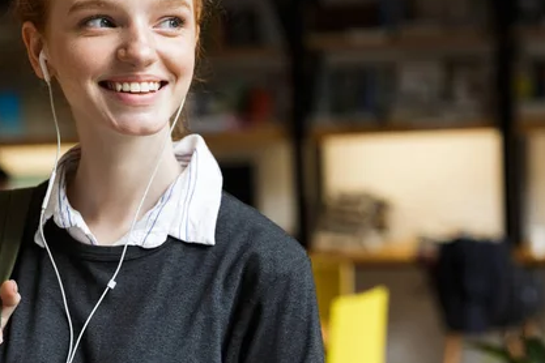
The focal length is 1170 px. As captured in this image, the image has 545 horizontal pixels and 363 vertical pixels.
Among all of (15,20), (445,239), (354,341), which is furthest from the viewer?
(445,239)

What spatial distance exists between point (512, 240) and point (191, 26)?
19.3 feet

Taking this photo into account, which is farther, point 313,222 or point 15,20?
point 313,222

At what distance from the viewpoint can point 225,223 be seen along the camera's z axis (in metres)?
1.27

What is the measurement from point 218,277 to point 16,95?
692 cm

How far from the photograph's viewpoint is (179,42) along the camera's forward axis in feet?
4.05

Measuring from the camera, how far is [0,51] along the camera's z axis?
788cm

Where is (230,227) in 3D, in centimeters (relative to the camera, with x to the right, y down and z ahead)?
(-5, 5, 127)

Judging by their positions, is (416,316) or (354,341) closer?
(354,341)

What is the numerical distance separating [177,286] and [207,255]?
47mm

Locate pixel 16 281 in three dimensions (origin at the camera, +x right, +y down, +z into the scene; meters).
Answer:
(-0.28, 0.11, 1.27)

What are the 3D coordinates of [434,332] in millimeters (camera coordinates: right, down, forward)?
(1027, 956, 7447)

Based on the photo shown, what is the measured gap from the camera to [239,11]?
24.8ft

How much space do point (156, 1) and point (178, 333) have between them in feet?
1.12

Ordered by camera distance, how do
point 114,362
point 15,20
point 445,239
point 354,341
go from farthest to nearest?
point 445,239, point 354,341, point 15,20, point 114,362

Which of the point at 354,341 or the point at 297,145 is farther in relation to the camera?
the point at 297,145

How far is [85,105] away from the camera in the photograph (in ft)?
4.02

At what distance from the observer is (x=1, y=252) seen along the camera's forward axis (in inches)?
50.1

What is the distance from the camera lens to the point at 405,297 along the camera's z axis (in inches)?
294

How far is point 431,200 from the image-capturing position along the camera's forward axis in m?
7.39

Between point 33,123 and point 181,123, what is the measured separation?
6519 millimetres

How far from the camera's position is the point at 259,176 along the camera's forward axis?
25.2 feet

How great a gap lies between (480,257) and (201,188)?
5064 millimetres
